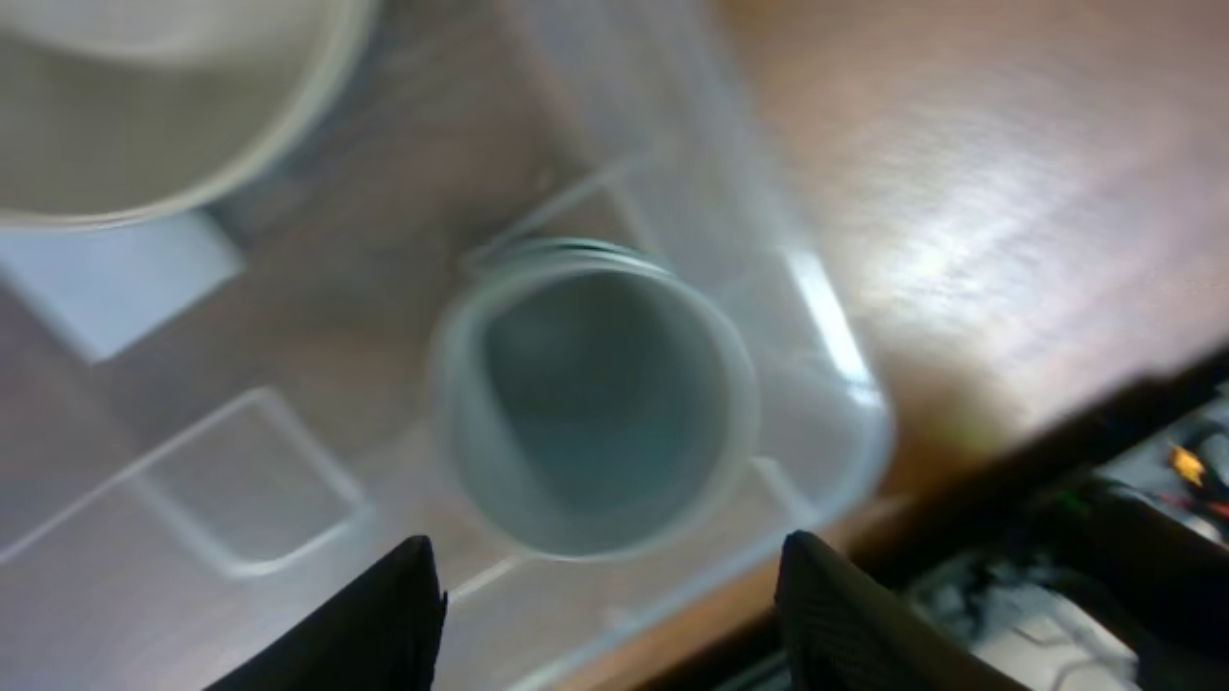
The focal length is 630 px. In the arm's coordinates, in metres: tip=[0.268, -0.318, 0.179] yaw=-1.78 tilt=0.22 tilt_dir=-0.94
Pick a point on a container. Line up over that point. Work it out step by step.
Container: at (223, 467)
Where the gripper would land: (551, 304)
Error right in the image ~ -0.146 m
Error up in the image ~ -0.072 m
Image right, in the arm's axes = (cos(yaw), sin(yaw)) = (cos(-1.78), sin(-1.78)) = (-0.208, -0.978)
Image up, in the arm's axes = (-sin(yaw), cos(yaw)) = (0.978, -0.208)
Move = error right * image right + error up * image up = -0.146 * (-0.208, -0.978) + (-0.072) * (0.978, -0.208) = (-0.040, 0.158) m
Target = tip + move = (0.268, -0.318) + (-0.040, 0.158) = (0.228, -0.160) m
Distance to move = sqrt((-0.040)**2 + 0.158**2) = 0.163 m
Lined up already (within 0.02 m)? 0.163 >= 0.02, so no
